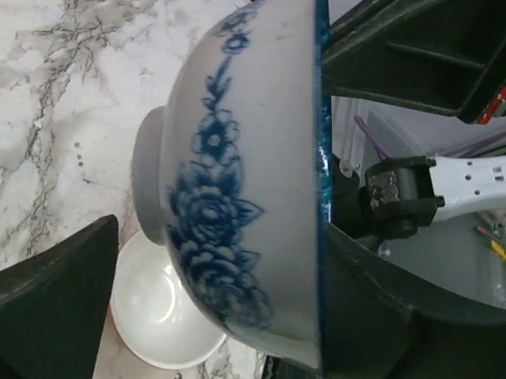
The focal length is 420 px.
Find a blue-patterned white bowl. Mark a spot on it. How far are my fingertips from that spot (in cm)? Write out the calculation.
Where the fingertips would meet: pixel (212, 227), depth ≈ 14.9 cm
Blue-patterned white bowl: pixel (231, 160), depth ≈ 10.9 cm
Forward = object depth − fingertip depth = 10.9 − 14.9 = -4.0 cm
Right of the fingertips ≈ 0.7 cm
Down from the fingertips ≈ -2.2 cm
Total distance = √(forward² + right² + down²) = √((-4.0)² + 0.7² + (-2.2)²) = 4.6 cm
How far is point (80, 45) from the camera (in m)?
0.426
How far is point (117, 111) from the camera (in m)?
0.429
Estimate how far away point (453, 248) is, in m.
0.776
